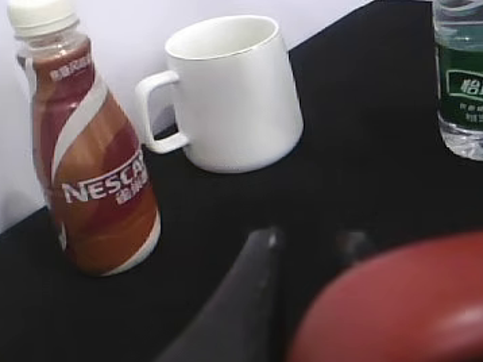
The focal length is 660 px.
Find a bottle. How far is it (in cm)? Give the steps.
Location: (87, 154)
Opposite edges: (33, 143), (125, 117)
Apparent span = √((125 - 33)² + (143 - 117)²) = 96 px
Actual span ≈ 4.9 cm
Depth = focal length × actual span / apparent span = 660 × 4.9 / 96 = 33.7 cm
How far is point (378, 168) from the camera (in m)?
0.435
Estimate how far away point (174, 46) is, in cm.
46.9
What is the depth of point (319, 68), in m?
0.598
